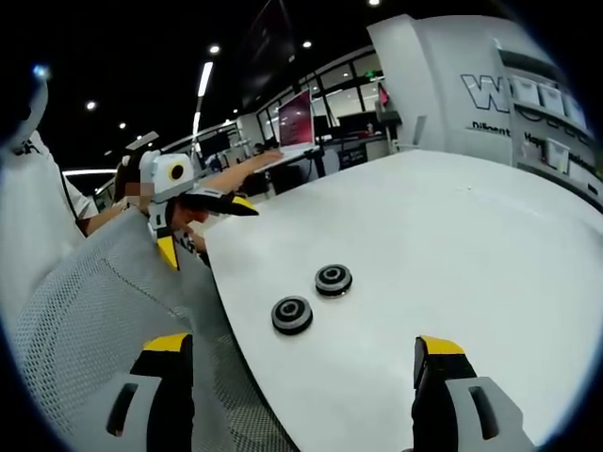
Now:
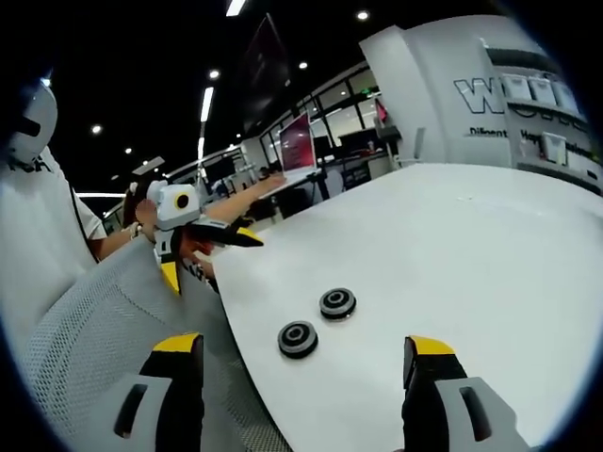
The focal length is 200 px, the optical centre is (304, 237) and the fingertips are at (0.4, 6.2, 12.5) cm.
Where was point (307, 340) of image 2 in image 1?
[302, 317]
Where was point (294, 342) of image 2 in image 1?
[288, 317]
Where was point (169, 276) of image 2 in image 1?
[165, 251]
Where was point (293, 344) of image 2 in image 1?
[287, 319]
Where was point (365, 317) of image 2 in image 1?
[361, 296]
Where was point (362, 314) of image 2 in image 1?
[358, 292]
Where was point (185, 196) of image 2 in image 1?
[179, 166]
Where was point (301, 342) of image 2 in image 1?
[295, 318]
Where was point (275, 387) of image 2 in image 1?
[268, 366]
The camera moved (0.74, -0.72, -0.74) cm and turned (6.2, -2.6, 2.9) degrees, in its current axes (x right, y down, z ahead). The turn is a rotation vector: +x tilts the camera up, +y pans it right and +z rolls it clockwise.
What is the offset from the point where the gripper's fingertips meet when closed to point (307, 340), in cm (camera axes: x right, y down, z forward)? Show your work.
Same point in image 1: (302, 317)
Lens distortion: small
Without the rotation = (302, 317) rotated by (-6.2, 2.6, -2.9) degrees = (316, 343)
Disparity in x = 316 − 307 = 9 px, too small to triangulate
Depth ≈ 18.1 cm
Right of the camera ≈ 0.3 cm
Down from the camera ≈ 10.4 cm
Offset = (right, down, depth) − fingertips = (0.3, 10.4, 18.1) − (0.4, 6.2, 12.5) = (-0.1, 4.2, 5.6) cm
Between the fingers? no
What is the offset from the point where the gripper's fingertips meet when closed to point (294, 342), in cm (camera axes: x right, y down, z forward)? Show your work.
Same point in image 1: (288, 317)
Lens distortion: small
Without the rotation = (288, 317) rotated by (-6.2, 2.6, -2.9) degrees = (301, 344)
Disparity in x = 301 − 294 = 7 px, too small to triangulate
Depth ≈ 18.4 cm
Right of the camera ≈ -1.0 cm
Down from the camera ≈ 10.7 cm
Offset = (right, down, depth) − fingertips = (-1.0, 10.7, 18.4) − (0.4, 6.2, 12.5) = (-1.4, 4.5, 5.9) cm
Between the fingers? no
